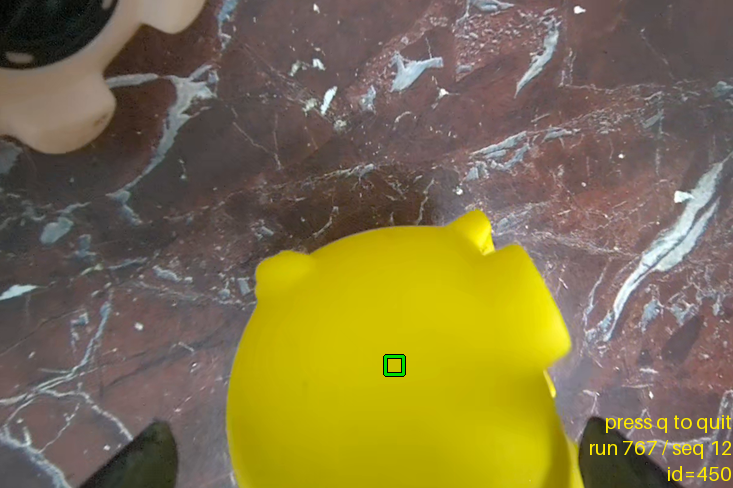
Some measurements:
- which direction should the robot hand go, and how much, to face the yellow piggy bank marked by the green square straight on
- right by 0.2 inches / up by 0.5 inches
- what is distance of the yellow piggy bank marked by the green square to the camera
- ~3.8 inches
